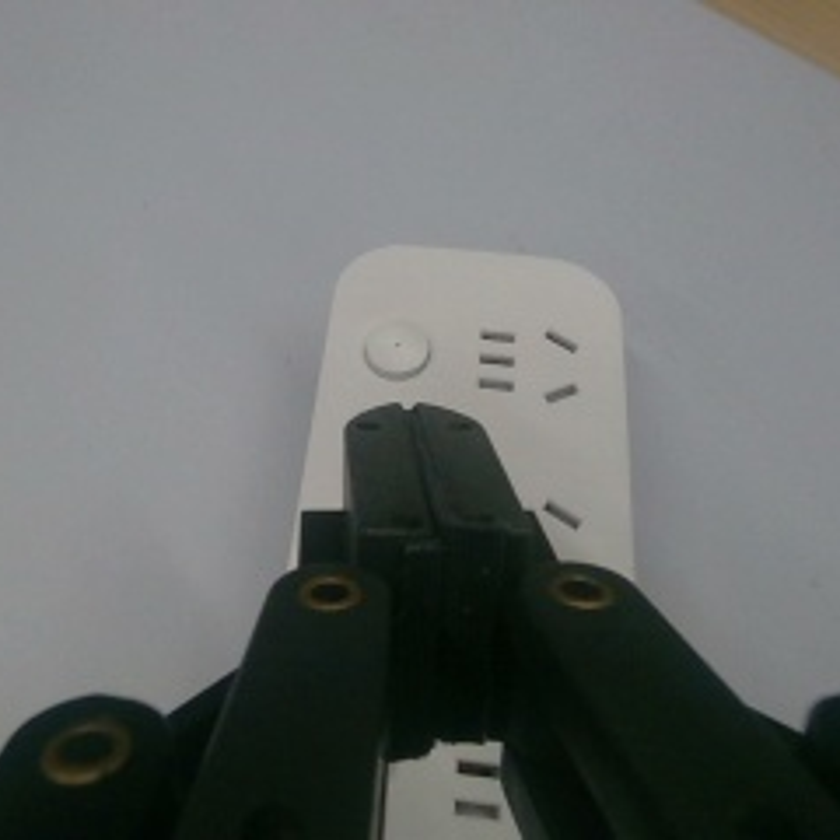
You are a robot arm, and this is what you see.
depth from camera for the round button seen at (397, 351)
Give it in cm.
17.1 cm
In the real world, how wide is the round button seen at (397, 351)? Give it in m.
0.014 m
